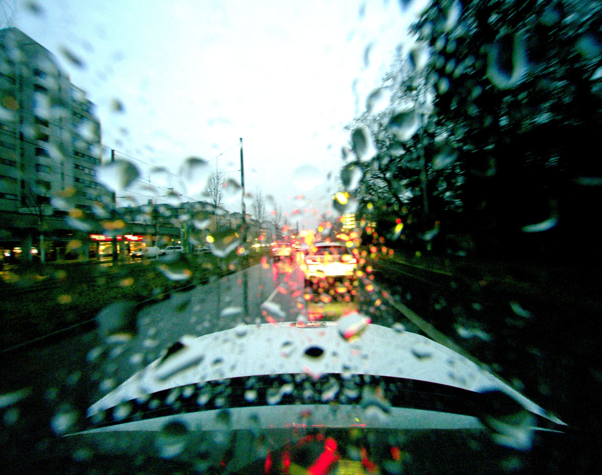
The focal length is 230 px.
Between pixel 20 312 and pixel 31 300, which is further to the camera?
pixel 31 300

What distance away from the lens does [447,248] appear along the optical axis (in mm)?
9817

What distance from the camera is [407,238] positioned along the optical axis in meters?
15.6

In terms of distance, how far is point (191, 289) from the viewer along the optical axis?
780 cm

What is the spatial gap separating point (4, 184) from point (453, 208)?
200 feet

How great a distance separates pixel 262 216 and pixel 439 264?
17239 mm

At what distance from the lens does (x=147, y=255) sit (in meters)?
40.0

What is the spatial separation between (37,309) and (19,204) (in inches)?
2085

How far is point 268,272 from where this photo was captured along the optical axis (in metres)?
11.0

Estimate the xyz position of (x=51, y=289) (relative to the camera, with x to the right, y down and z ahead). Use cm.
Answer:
(-893, 185, 793)

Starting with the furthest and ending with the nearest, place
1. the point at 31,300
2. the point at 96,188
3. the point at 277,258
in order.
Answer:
1. the point at 96,188
2. the point at 277,258
3. the point at 31,300

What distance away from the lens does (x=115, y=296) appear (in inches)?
248

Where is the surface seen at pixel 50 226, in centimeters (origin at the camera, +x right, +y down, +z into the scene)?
(-3492, -132, 3089)

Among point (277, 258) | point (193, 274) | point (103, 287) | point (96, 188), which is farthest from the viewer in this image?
point (96, 188)

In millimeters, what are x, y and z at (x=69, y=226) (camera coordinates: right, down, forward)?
(-34801, -1481, 33196)

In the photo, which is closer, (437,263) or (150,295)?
(150,295)

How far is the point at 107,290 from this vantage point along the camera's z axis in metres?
7.51

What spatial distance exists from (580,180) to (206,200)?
47.3 feet

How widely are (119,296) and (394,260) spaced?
1292 centimetres

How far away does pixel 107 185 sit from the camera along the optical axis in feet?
204

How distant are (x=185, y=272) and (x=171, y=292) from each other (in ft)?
17.3

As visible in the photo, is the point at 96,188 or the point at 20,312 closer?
the point at 20,312

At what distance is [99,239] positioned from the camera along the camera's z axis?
39419mm
